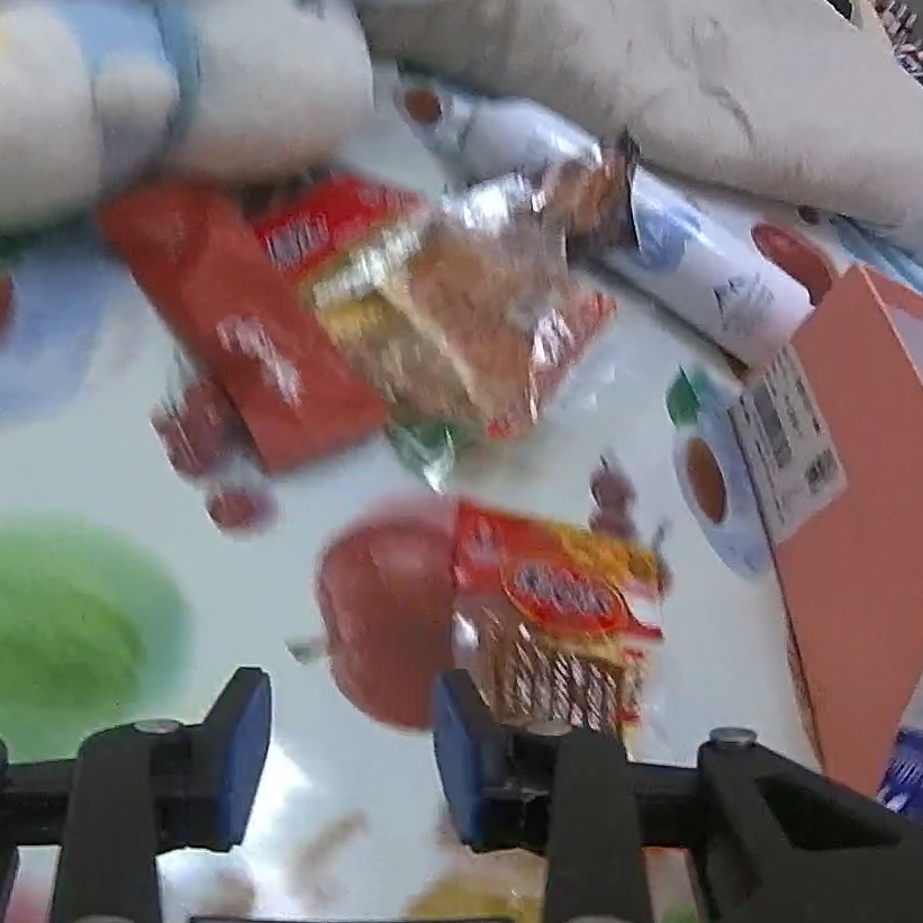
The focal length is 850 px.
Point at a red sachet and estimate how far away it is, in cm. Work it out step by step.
Pixel: (242, 337)
Endpoints: (189, 356), (289, 287)
Span in pixels = √((289 - 189)² + (356 - 287)²) = 121 px
True span ≈ 4.9 cm
Distance from the camera = focal length · true span / span in pixels = 850 · 4.9 / 121 = 34.4 cm
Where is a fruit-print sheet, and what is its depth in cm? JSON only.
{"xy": [42, 486], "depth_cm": 27.7}
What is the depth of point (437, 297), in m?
0.357
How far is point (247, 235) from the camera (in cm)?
33.6
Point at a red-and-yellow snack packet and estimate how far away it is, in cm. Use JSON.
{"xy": [553, 620], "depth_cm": 31.4}
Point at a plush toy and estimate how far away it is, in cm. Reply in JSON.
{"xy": [130, 91], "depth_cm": 28.4}
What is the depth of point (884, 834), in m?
0.070
